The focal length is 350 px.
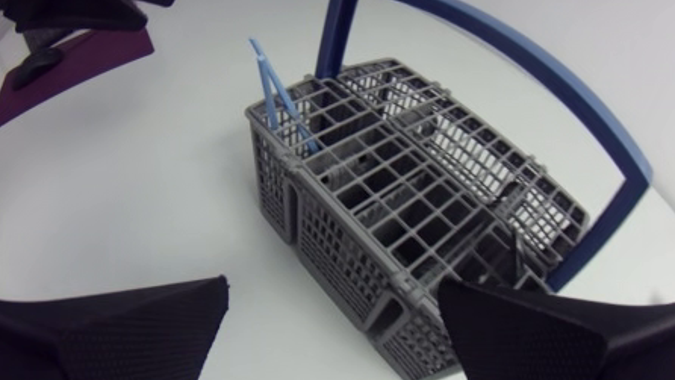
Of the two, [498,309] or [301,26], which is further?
[301,26]

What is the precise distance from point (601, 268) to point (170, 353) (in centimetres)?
43.3

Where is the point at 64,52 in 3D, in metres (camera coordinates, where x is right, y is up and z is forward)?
(-0.561, 0.288, 0.500)

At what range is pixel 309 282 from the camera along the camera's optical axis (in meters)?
0.279

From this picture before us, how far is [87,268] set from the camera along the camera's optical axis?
254 mm

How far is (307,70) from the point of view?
1.569ft

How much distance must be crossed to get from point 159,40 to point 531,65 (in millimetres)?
607

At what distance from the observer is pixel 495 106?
47.8 centimetres

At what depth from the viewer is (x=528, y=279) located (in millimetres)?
165

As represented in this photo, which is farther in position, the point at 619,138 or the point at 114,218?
the point at 114,218

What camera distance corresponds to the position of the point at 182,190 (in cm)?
32.4

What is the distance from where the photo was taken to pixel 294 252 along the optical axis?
29.2 centimetres

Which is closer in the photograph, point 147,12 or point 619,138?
point 619,138

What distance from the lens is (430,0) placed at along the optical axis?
5.56 inches

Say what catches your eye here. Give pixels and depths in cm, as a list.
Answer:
- blue utensil (285, 100): 22.5 cm

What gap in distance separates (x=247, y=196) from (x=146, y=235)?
0.353 ft

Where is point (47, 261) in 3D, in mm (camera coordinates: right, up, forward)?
(-292, -70, 250)

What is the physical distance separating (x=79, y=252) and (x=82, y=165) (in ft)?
0.404
